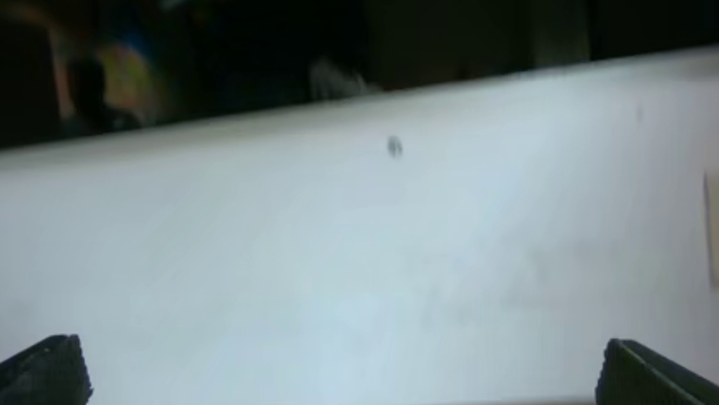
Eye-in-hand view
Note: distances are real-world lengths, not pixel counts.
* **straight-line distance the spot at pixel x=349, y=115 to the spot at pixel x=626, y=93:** 31.0 cm
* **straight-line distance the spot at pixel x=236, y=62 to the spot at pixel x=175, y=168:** 15.7 cm
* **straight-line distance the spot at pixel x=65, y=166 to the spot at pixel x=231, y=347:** 32.2 cm
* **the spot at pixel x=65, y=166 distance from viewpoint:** 68.9 cm
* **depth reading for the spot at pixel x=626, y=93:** 59.6 cm
